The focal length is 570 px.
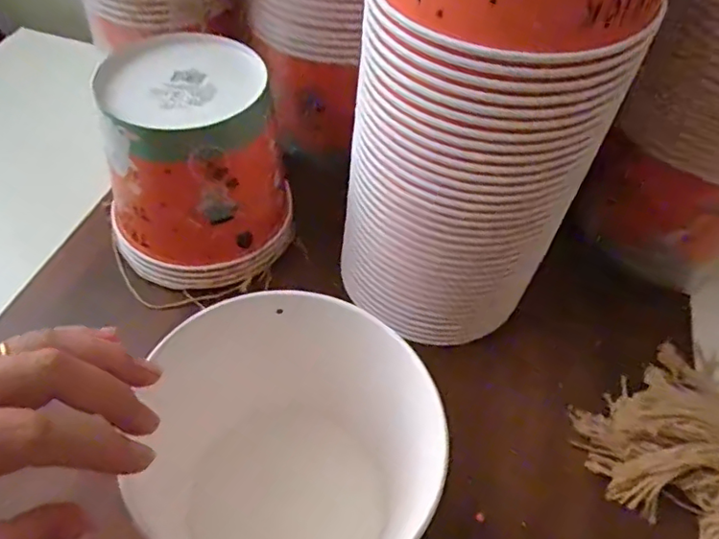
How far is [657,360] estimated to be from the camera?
48.3 cm

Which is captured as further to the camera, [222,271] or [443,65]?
[222,271]

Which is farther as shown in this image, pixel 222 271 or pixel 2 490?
pixel 222 271

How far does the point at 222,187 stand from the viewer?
0.439 metres

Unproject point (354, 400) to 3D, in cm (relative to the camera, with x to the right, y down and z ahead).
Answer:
(-0.3, 8.3, 36.4)

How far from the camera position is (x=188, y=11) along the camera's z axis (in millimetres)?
512

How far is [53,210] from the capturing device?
2.393 ft

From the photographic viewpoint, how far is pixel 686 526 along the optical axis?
1.309 ft

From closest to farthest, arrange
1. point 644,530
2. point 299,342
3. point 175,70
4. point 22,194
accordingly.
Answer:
point 299,342
point 644,530
point 175,70
point 22,194

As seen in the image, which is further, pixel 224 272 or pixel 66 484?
pixel 224 272

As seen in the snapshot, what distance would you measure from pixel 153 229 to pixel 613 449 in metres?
0.391

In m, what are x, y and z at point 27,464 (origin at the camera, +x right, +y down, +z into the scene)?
(-0.115, 0.068, 0.192)

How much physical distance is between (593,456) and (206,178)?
0.350 metres

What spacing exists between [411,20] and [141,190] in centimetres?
24.7

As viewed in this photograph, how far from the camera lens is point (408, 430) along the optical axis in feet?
1.049

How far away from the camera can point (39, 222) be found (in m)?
0.738

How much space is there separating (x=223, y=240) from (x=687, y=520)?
0.390m

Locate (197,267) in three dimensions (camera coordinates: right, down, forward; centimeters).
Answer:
(-13.7, -0.2, 47.6)

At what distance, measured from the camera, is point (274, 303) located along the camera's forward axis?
0.338m

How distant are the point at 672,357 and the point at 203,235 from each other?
394mm

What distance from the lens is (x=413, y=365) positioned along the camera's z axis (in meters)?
0.312

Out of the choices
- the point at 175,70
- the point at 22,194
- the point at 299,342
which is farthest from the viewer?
the point at 22,194

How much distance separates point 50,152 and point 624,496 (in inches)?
26.11
